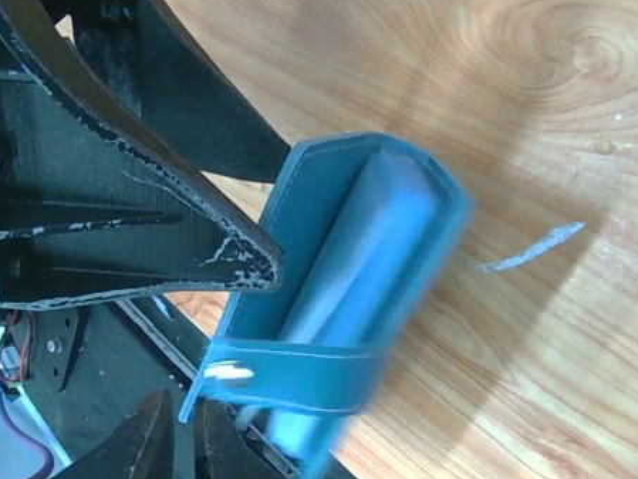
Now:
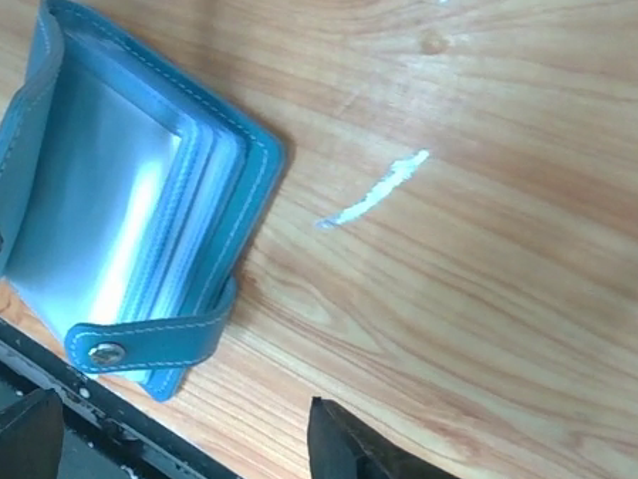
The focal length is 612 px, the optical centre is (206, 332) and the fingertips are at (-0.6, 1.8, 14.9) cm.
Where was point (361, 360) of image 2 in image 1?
[491, 384]
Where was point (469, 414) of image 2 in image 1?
[576, 442]
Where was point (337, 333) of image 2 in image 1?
[474, 358]
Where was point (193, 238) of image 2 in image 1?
[385, 276]
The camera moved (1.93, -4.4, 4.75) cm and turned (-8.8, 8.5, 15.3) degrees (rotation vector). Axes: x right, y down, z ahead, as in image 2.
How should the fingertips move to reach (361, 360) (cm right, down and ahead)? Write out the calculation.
Same point in image 1: (491, 384)
Lens distortion: small
Corrected for the turn = (491, 384) rotated by (8.8, -8.5, -15.3) degrees = (381, 229)
Parallax in y = 229 − 360 = -131 px
Pixels from centre = 229 − 332 = -103 px
Depth = (focal length × move down − pixels from centre × move ahead) / parallax = (612 × (-4.4) − (-103) × 4.75) / (-131) = (-2692.8 − (-489.25)) / (-131) = -2203.55 / (-131) = 16.8 cm
Right of the camera = (x − centre x) × depth / focal length = (361 − 206) × 16.8 / 612 = 4.3 cm
Down from the camera = (y − centre y) × depth / focal length = (360 − 332) × 16.8 / 612 = 0.8 cm
From the fingertips = (right, down, depth) − fingertips = (4.3, 0.8, 16.8) − (-0.6, 1.8, 14.9) = (4.9, -1.0, 1.9) cm
If I closed now, would that point be between the fingertips? no
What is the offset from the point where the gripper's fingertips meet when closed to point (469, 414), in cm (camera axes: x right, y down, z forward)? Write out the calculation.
Same point in image 1: (576, 442)
Lens distortion: small
Corrected for the turn = (576, 442) rotated by (8.8, -8.5, -15.3) degrees = (463, 261)
Parallax in y = 261 − 414 = -153 px
Pixels from centre = 261 − 332 = -71 px
Depth = (focal length × move down − pixels from centre × move ahead) / parallax = (612 × (-4.4) − (-71) × 4.75) / (-153) = (-2692.8 − (-337.25)) / (-153) = -2355.55 / (-153) = 15.4 cm
Right of the camera = (x − centre x) × depth / focal length = (469 − 206) × 15.4 / 612 = 6.6 cm
Down from the camera = (y − centre y) × depth / focal length = (414 − 332) × 15.4 / 612 = 2.1 cm
From the fingertips = (right, down, depth) − fingertips = (6.6, 2.1, 15.4) − (-0.6, 1.8, 14.9) = (7.2, 0.3, 0.5) cm
If I closed now, would that point be between the fingertips? no
